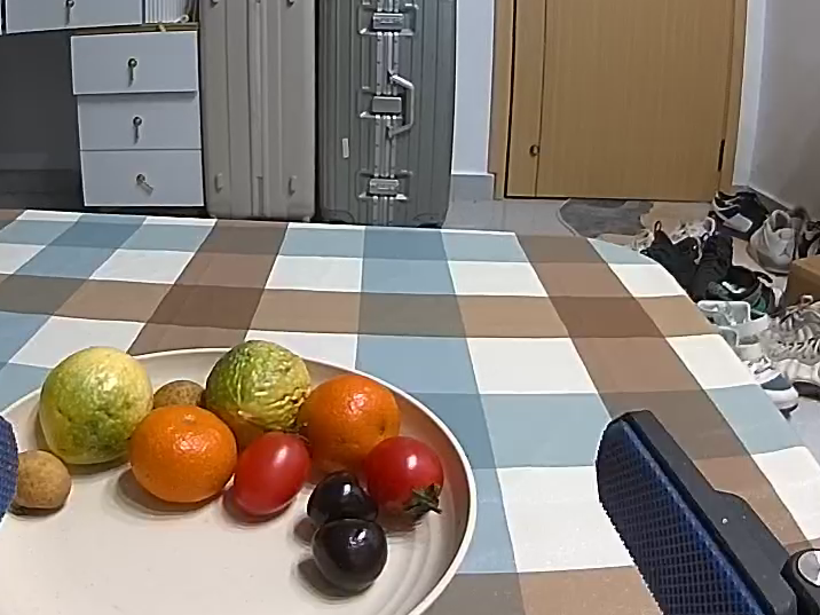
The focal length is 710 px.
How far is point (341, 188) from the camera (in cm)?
184.4
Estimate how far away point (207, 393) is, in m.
0.289
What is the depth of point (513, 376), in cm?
37.0
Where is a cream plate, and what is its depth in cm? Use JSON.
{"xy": [125, 592], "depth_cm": 21.7}
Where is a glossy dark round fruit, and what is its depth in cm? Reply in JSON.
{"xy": [347, 551], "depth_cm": 21.5}
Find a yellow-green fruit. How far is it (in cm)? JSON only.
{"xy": [259, 385], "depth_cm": 28.2}
